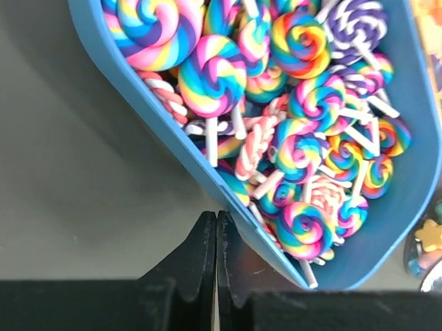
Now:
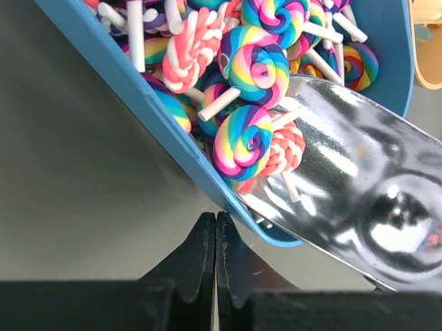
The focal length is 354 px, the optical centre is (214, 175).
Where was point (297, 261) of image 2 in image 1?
hidden
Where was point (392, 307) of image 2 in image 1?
on the gripper
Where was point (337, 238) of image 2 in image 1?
hidden
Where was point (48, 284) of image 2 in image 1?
on the gripper
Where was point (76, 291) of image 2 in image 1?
on the gripper
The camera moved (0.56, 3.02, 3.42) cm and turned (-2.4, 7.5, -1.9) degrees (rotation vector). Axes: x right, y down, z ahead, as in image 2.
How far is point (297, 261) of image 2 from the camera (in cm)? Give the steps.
Match in image 1: hidden, so can't triangulate
Depth by eye ≈ 24.0 cm
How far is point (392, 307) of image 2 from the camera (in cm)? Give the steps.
Match in image 1: it moves with the camera, so can't triangulate
Depth by eye ≈ 3.2 cm
